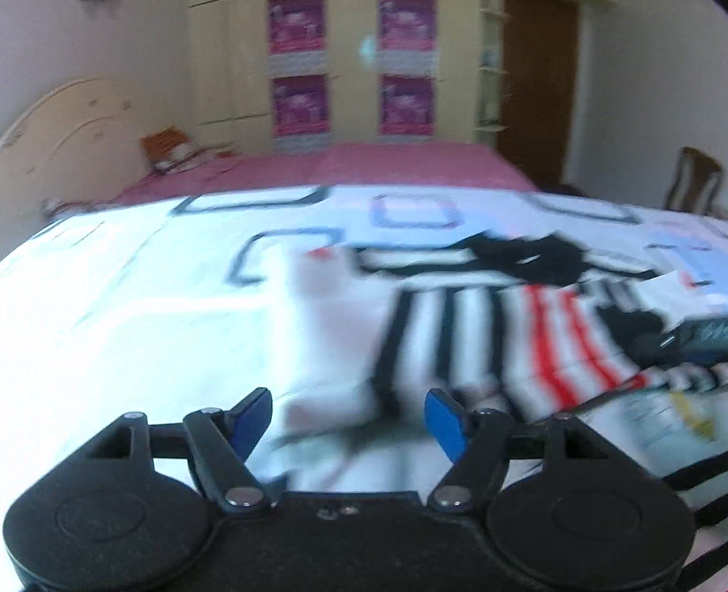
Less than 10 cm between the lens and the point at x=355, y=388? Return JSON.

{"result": false}

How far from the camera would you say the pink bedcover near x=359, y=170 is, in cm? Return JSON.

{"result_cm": 140.5}

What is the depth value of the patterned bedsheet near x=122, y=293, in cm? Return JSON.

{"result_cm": 30.1}

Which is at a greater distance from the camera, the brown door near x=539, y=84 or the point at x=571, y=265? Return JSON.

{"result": "brown door near x=539, y=84"}

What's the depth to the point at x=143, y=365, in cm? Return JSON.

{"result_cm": 22.4}

